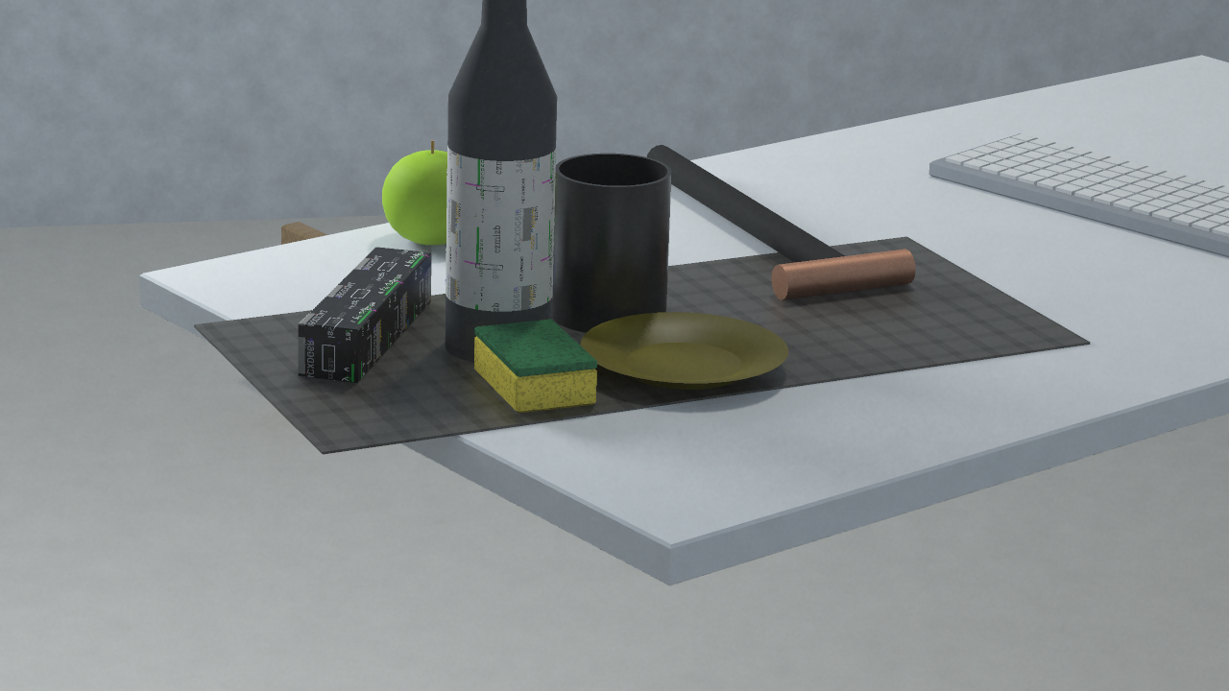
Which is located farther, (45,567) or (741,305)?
(45,567)

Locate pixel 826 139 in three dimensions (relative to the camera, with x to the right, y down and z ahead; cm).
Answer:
(18.7, -18.2, 282.2)

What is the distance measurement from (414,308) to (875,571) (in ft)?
5.65

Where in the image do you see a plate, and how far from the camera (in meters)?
(685, 349), 2.282 meters

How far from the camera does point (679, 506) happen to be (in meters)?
2.03

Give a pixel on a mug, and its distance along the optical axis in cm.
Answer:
[610, 238], 229.4 cm

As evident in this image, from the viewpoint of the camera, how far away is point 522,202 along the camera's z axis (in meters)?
2.22

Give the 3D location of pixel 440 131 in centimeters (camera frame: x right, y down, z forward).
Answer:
(-28.6, -35.2, 523.1)

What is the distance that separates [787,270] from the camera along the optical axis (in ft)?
7.85

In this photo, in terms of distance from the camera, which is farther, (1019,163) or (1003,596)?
(1003,596)

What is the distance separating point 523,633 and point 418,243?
1.33 meters

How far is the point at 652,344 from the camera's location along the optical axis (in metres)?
2.29

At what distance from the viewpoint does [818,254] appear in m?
2.44

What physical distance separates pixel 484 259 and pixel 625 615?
5.368ft

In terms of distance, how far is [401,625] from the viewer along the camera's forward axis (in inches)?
148.47

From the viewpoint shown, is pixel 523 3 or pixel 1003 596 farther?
pixel 1003 596

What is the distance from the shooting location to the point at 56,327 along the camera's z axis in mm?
4705

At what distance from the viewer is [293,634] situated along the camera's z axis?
373.8 cm

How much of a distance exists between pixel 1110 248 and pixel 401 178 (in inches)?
22.41
